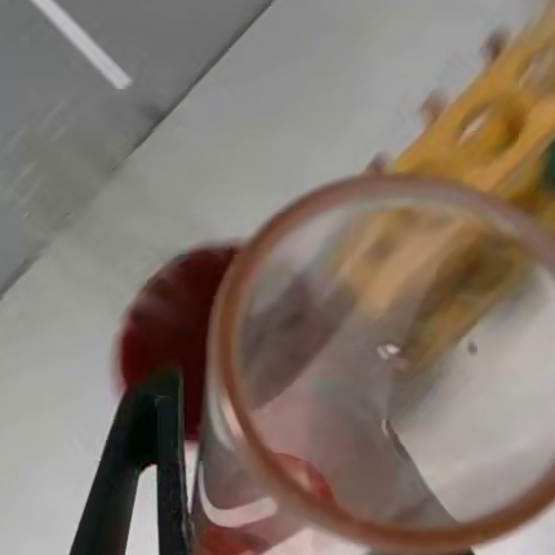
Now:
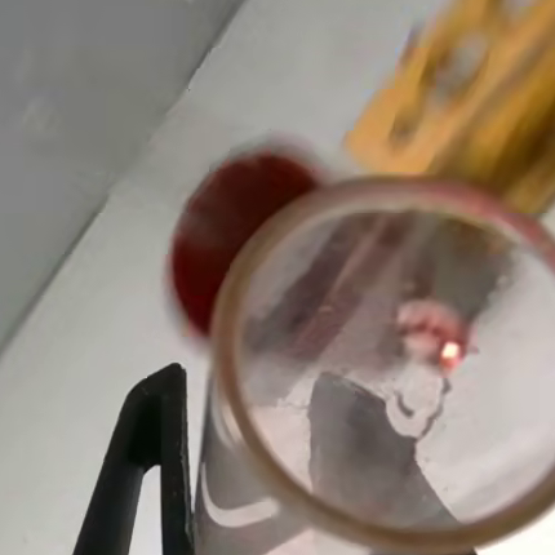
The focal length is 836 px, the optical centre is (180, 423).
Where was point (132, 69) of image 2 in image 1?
[62, 159]
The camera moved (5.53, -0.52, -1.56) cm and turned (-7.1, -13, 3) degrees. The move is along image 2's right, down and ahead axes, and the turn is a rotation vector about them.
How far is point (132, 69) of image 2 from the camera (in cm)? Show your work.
Same point in image 1: (62, 159)
Lens distortion: small
Corrected for the turn = (62, 159) rotated by (7.1, 13, -3) degrees = (235, 44)
Parallax in x = 235 - 132 = 103 px
Pixels from centre = 235 - 180 = 55 px
Depth = (focal length * move right - pixels from centre * move ahead) / parallax = (836 * 5.53 - 55 * (-1.56)) / 103 = (4623.08 - (-85.8)) / 103 = 4708.88 / 103 = 45.7 cm
